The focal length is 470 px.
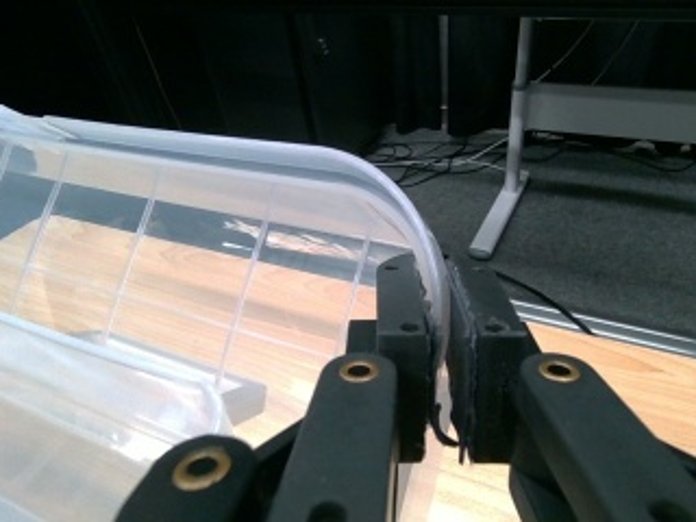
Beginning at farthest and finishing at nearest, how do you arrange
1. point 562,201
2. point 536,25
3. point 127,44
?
point 562,201 → point 536,25 → point 127,44

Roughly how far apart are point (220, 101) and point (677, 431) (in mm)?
1460

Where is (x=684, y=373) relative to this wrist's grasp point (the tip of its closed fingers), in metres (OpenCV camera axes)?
(0.203, 0.068, 0.180)

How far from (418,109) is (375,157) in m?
0.313

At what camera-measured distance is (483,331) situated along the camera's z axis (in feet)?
0.244

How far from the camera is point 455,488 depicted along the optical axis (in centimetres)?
26.1

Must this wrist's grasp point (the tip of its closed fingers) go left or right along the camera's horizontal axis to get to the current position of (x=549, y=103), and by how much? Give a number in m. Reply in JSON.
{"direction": "right", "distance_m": 0.591}

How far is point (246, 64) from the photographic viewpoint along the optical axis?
1380 millimetres

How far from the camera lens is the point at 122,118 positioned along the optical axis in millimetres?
1322

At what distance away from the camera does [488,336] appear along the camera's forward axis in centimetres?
7.3

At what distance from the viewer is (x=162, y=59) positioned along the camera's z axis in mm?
1307

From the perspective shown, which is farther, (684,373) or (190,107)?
(190,107)

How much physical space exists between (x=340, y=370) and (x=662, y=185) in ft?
5.982

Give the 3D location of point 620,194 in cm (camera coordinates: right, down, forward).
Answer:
(92.5, -22.5, 151.7)

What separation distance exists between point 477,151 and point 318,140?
70.0cm

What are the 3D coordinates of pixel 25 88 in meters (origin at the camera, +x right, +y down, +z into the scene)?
(-0.750, -0.404, 1.174)

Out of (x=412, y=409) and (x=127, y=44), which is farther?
(x=127, y=44)

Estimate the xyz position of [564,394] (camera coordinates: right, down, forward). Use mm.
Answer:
(29, 18, 61)

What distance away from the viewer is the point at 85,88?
4.222ft

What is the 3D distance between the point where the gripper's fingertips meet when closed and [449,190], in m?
1.644

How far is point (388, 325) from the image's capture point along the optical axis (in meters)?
0.079

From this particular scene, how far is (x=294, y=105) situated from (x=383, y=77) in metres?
0.659

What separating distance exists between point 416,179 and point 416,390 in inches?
69.13

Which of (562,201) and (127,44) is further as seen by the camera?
(562,201)

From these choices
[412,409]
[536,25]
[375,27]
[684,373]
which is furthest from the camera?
[375,27]

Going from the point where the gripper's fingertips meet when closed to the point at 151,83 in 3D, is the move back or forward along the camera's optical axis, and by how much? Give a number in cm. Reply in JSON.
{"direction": "forward", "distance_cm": 121.6}

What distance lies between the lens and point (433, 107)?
2000 millimetres
